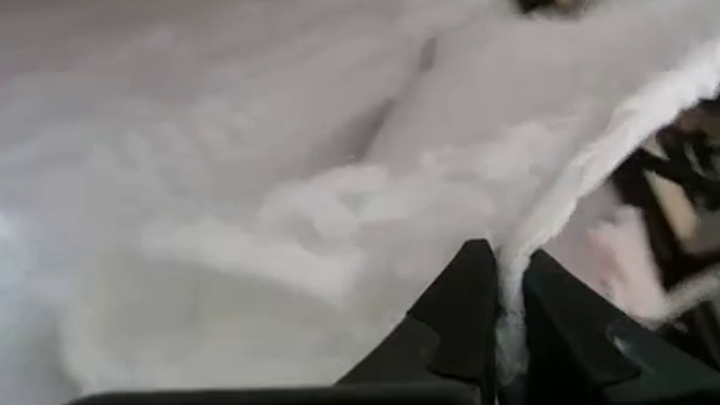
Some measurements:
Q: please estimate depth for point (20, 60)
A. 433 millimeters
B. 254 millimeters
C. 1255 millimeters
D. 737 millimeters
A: A
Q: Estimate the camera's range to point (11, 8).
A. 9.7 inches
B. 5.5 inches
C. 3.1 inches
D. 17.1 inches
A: D
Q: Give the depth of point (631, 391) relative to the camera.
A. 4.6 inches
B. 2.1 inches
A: B
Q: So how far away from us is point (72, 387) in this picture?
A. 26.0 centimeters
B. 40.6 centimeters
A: B
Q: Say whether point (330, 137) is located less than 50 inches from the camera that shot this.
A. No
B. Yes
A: B
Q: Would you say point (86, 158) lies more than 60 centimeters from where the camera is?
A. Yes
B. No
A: B
